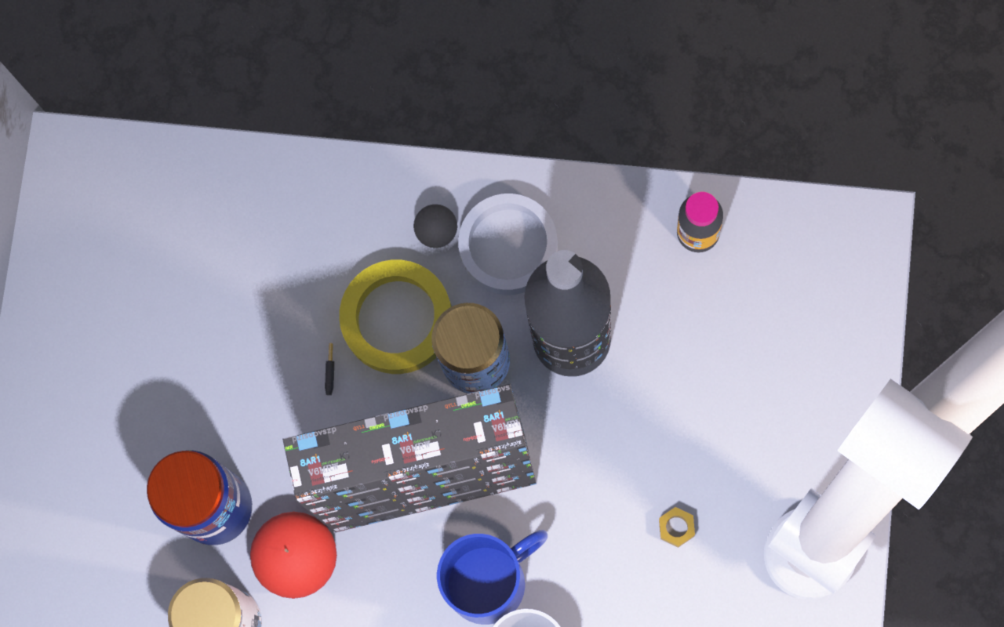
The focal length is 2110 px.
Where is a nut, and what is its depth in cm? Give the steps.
Position in the image: (685, 518)
Edges: (675, 507), (678, 546)
Size in pixels = √((678 − 675)² + (546 − 507)²) = 39 px
Real size ≈ 3.7 cm
Depth = focal length × real size ÷ size in pixels = 2110 × 3.7 ÷ 39 = 200.2 cm
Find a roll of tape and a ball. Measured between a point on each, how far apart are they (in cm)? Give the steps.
Roll of tape: at (364, 289), depth ≈ 203.7 cm
Ball: at (435, 226), depth ≈ 202.7 cm
Difference in the image plane ≈ 9.2 cm
Depth difference = 203.7 − 202.7 = 1.0 cm
Total distance = √(difference in the image plane² + depth difference²) = √(9.2² + 1.0²) = 9.3 cm
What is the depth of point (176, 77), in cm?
284.6
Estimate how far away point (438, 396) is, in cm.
203.6
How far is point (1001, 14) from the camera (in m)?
2.803
